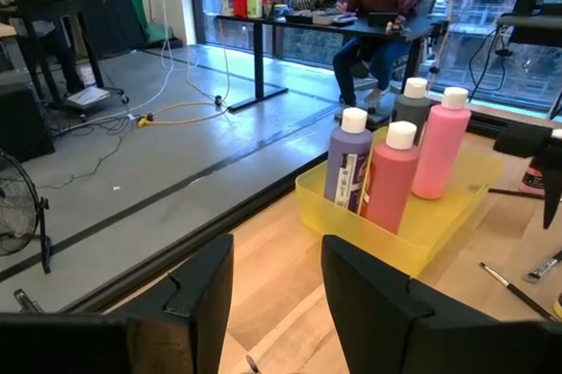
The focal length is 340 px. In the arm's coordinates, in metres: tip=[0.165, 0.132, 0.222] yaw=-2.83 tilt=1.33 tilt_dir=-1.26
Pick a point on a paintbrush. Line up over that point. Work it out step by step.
Paintbrush: at (532, 304)
Going straight down, the gripper lands: below the picture
Error right in the picture ≈ 0.295 m
Error up in the picture ≈ 0.148 m
Picture right, in the arm's axes = (cos(yaw), sin(yaw)) = (cos(-2.83), sin(-2.83)) = (-0.952, -0.307)
Picture up, in the arm's axes = (-sin(yaw), cos(yaw)) = (0.307, -0.952)
Move = error right * picture right + error up * picture up = 0.295 * (-0.952, -0.307) + 0.148 * (0.307, -0.952) = (-0.235, -0.231) m
Goal = tip + move = (0.165, 0.132) + (-0.235, -0.231) = (-0.070, -0.099) m
Length of the move = sqrt((-0.235)^2 + (-0.231)^2) = 0.330 m
Lined up before moving (within 0.02 m)? 0.330 >= 0.02, so no
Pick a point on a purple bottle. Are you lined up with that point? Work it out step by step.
Purple bottle: at (350, 136)
Going straight down, the gripper lands: below the picture
Error right in the picture ≈ 0.112 m
Error up in the picture ≈ 0.282 m
Picture right, in the arm's axes = (cos(yaw), sin(yaw)) = (cos(-2.83), sin(-2.83)) = (-0.952, -0.307)
Picture up, in the arm's axes = (-sin(yaw), cos(yaw)) = (0.307, -0.952)
Move = error right * picture right + error up * picture up = 0.112 * (-0.952, -0.307) + 0.282 * (0.307, -0.952) = (-0.020, -0.303) m
Goal = tip + move = (0.165, 0.132) + (-0.020, -0.303) = (0.145, -0.171) m
Length of the move = sqrt((-0.020)^2 + (-0.303)^2) = 0.304 m
Lined up (within 0.02 m)? 0.304 >= 0.02, so no
